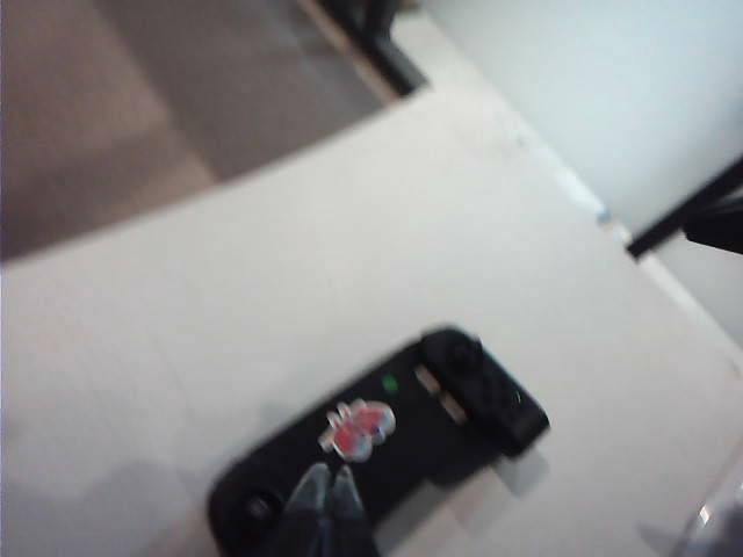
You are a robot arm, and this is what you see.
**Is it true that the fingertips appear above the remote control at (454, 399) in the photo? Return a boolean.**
false

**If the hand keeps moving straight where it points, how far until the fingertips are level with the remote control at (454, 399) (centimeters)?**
around 21.9 cm

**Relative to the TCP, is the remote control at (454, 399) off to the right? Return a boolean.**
true

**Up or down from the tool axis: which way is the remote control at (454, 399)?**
down

